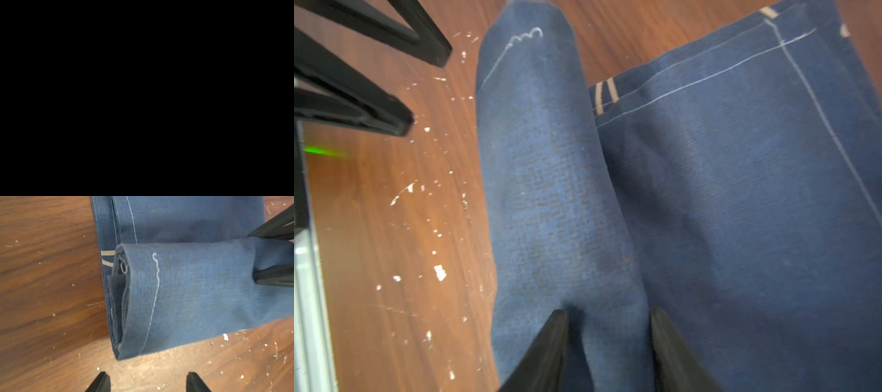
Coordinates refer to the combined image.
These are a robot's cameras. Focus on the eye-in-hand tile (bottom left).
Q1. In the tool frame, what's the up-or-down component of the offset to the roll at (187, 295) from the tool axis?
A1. Approximately 30 millimeters up.

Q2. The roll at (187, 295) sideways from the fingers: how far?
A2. 30 millimeters to the right, roughly.

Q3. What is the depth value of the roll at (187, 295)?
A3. The roll at (187, 295) sits about 109 millimeters away.

